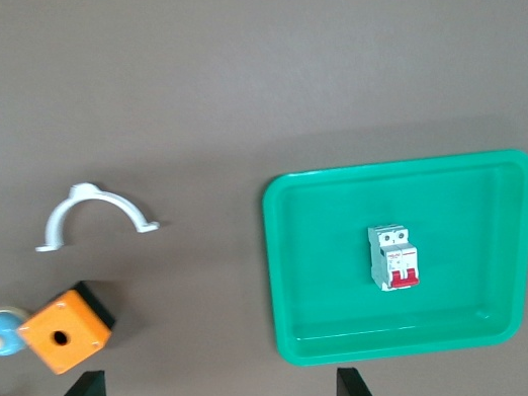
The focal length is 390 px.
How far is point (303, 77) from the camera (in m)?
0.456
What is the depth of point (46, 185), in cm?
48.5
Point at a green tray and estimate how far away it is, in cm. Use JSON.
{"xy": [280, 293], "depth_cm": 50.3}
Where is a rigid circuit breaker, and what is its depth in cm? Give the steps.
Location: (392, 258)
Edge pixels: (391, 226), (396, 289)
Span in pixels = sqrt((396 - 391)**2 + (289 - 226)**2) = 63 px
Physical span ~ 7.6 cm
Distance from the camera = focal length * physical span / span in pixels = 390 * 7.6 / 63 = 47.0 cm
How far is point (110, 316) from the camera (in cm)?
53.2
